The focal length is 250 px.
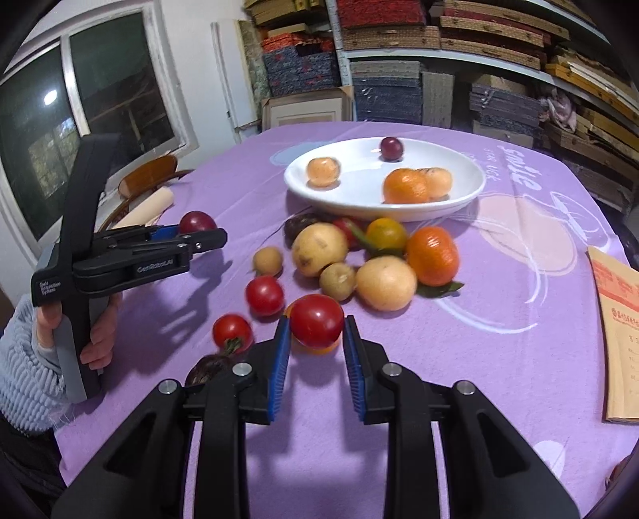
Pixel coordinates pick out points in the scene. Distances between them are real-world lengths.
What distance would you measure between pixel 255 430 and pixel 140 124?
1.875 metres

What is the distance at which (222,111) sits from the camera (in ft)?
4.154

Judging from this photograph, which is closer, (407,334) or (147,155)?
(407,334)

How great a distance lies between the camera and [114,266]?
10.9 centimetres

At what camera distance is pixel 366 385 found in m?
0.072

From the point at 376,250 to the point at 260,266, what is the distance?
0.100m

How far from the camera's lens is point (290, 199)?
329 millimetres

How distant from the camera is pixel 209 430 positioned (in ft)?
0.160

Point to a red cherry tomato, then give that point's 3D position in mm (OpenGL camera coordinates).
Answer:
[316,325], at (0, -31, -118)

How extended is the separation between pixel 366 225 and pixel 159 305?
22.7 centimetres

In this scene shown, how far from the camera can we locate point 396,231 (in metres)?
0.190

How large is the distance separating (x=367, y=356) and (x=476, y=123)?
1.370m

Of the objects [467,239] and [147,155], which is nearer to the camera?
[467,239]

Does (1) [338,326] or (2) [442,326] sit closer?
(1) [338,326]

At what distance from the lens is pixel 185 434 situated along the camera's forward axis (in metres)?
0.054

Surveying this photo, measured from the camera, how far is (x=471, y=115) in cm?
94.6

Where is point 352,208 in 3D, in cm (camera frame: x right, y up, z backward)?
(3.2, 4.7, -20.7)

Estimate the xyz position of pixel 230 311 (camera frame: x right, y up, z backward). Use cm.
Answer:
(-7.4, -4.2, -20.1)
